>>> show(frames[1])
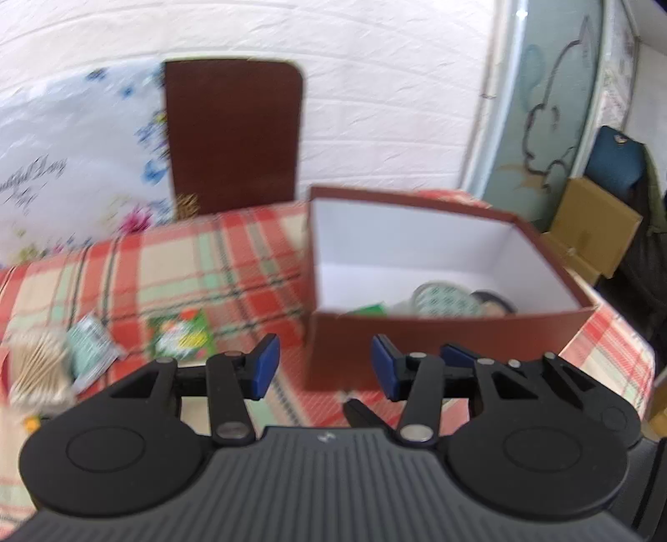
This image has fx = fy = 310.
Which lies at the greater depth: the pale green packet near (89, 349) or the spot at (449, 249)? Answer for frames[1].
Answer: The spot at (449, 249)
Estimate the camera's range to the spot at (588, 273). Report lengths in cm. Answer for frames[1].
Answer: 92 cm
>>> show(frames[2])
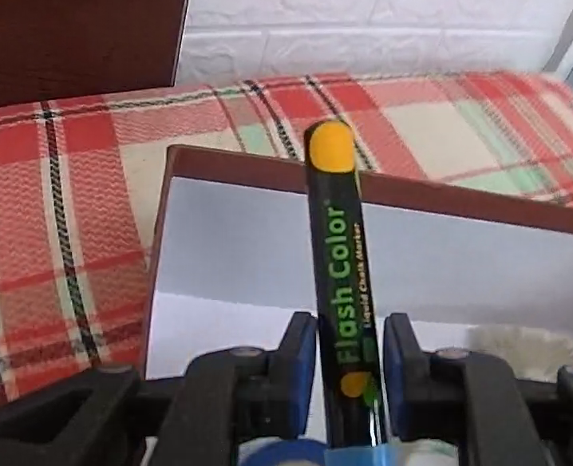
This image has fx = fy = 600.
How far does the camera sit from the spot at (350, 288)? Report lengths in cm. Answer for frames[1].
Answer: 36 cm
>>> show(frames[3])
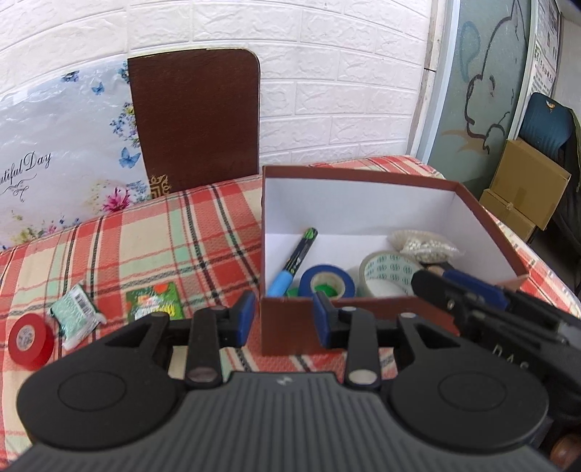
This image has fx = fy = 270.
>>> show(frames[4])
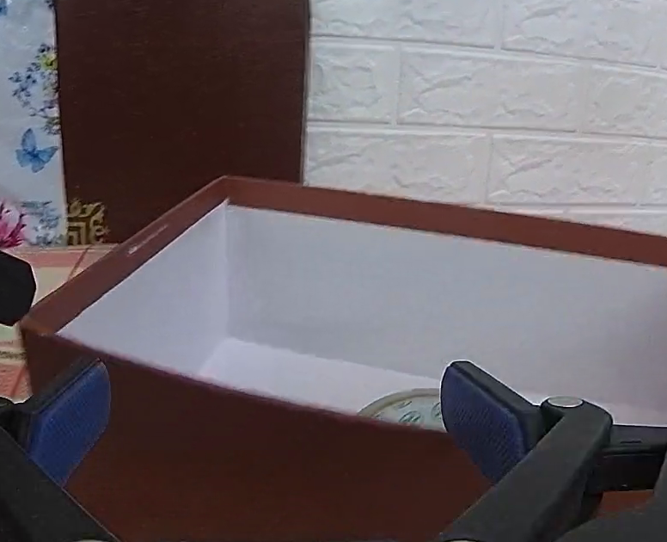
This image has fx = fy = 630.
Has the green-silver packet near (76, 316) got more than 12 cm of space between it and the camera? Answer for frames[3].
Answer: Yes
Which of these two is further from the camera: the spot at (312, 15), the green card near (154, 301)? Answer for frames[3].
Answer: The spot at (312, 15)
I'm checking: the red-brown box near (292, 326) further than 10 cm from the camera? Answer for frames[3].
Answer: Yes
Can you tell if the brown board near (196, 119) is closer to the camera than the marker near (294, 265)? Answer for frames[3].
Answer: No
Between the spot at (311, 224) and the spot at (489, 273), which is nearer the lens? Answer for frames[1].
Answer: The spot at (311, 224)
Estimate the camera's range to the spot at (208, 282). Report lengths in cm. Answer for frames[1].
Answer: 33 cm
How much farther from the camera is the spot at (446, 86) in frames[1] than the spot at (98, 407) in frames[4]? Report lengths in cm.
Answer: 43 cm
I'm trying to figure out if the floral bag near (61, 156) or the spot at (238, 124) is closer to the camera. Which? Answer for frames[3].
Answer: The floral bag near (61, 156)
